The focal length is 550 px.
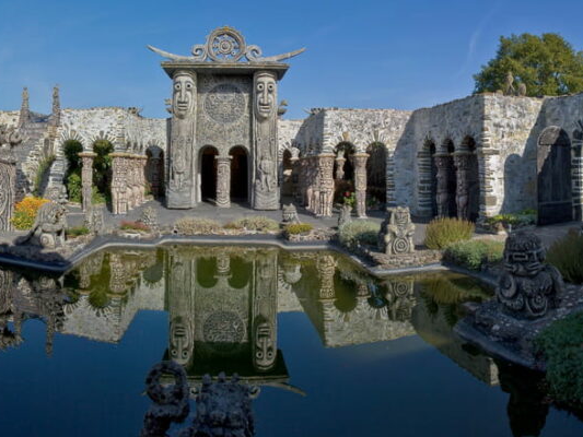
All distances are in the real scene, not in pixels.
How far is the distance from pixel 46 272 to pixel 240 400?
31.0 ft

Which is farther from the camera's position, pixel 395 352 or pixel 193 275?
pixel 193 275

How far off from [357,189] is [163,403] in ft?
66.6

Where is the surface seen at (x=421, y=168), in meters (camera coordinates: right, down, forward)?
(5.36, -2.09, 23.91)

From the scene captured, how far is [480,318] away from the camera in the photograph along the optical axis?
8.67 meters

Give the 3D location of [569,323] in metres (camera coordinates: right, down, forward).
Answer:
(3.40, 1.31, 7.29)

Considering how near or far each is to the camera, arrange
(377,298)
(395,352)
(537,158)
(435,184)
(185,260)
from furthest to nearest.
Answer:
(435,184), (537,158), (185,260), (377,298), (395,352)

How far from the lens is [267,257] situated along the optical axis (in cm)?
1535

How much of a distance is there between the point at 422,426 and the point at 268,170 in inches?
792

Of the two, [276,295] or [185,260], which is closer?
[276,295]

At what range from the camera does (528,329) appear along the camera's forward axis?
25.9 ft

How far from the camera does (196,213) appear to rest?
2351 cm

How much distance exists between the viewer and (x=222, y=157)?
2556 cm

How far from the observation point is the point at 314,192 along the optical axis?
24.4 metres

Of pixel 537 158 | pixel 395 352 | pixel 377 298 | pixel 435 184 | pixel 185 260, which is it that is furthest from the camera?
pixel 435 184

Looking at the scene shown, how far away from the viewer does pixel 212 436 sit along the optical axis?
13.0ft

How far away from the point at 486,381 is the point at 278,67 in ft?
67.1

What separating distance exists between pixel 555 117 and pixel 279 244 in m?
10.3

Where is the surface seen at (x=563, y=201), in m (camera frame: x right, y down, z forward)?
(8.47, -0.54, 18.49)

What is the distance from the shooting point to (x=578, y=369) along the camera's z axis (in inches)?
249

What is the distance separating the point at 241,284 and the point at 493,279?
5239 millimetres

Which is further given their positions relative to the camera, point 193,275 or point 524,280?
point 193,275

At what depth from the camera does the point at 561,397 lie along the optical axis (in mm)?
6349
